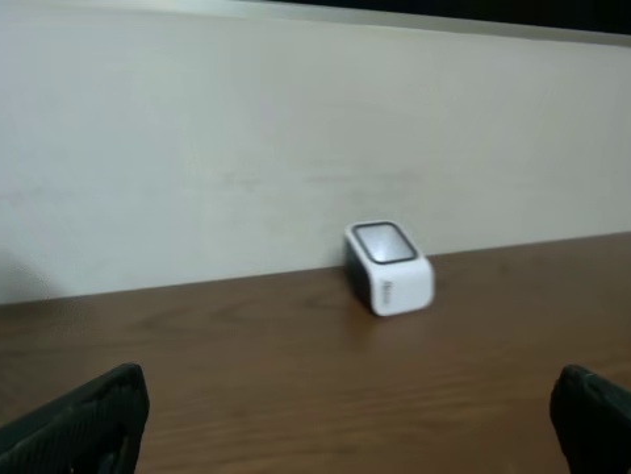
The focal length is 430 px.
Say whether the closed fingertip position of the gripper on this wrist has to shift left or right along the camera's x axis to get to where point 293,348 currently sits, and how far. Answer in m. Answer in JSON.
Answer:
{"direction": "left", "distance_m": 0.029}

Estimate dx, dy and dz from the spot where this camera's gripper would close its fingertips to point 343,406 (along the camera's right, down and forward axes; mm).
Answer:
(20, 121, 294)

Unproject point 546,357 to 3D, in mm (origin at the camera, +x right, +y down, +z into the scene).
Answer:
(256, 134, 454)

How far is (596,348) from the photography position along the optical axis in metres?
0.466

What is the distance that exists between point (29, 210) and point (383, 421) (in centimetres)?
47.8

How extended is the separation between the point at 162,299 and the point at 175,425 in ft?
0.776

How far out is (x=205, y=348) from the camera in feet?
1.555

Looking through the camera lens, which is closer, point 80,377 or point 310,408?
point 310,408

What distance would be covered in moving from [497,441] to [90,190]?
20.82 inches

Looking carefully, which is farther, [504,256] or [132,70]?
[504,256]

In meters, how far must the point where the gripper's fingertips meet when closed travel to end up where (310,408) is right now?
0.315

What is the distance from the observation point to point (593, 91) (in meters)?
0.708

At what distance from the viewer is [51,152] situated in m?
0.524

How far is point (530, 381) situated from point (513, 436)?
86mm

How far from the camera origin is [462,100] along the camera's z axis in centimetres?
64.6

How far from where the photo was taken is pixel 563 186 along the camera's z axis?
0.757 metres

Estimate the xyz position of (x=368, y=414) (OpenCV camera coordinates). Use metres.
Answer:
(0.048, 0.159, 0.379)

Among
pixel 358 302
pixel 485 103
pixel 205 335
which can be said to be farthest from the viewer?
pixel 485 103

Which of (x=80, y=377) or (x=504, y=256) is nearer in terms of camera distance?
(x=80, y=377)

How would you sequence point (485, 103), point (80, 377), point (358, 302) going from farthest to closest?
point (485, 103) → point (358, 302) → point (80, 377)

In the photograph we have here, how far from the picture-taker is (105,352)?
46.8cm

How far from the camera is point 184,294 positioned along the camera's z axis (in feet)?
1.931

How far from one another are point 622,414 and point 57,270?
63.0 centimetres

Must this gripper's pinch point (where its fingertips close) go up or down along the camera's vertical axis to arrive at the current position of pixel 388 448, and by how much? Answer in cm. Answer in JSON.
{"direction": "down", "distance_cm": 13.8}

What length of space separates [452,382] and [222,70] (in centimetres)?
45.3

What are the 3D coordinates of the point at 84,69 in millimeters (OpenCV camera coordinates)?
(-263, -192, 506)

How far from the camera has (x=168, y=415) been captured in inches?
14.97
